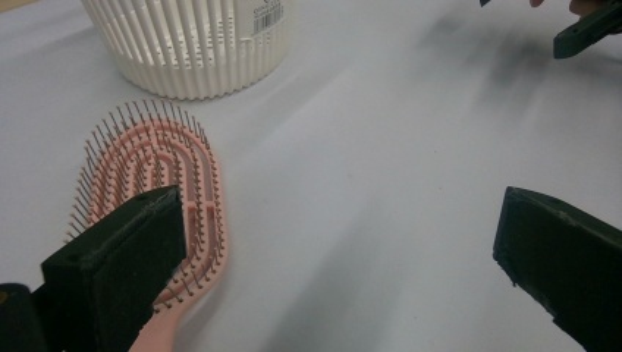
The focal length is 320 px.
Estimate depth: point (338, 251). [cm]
Around 18.5 centimeters.
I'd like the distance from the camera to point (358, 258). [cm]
Around 18.4 centimeters.
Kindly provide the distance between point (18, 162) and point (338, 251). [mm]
Around 204 millimeters.
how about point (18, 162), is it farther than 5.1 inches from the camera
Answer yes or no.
Yes.
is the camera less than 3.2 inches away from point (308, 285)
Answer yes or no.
No.
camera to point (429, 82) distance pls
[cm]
Around 29.3 centimeters.
